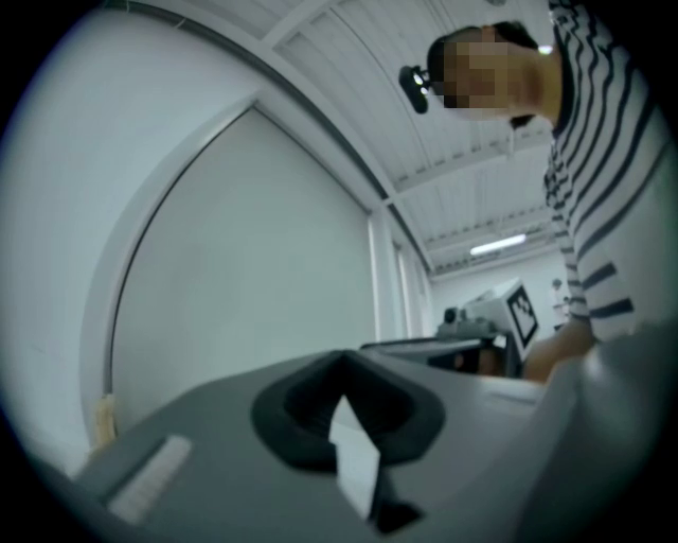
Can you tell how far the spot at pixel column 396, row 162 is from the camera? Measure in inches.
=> Roughly 58.3 inches.
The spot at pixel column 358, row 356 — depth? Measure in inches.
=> 3.8 inches or so.
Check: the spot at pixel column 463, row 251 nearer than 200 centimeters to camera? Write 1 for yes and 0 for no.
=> 0
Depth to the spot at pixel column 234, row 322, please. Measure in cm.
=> Approximately 47.8 centimeters.
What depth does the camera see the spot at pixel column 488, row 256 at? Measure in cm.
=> It's about 302.7 centimeters away.
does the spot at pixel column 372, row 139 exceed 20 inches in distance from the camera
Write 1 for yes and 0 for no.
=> 1
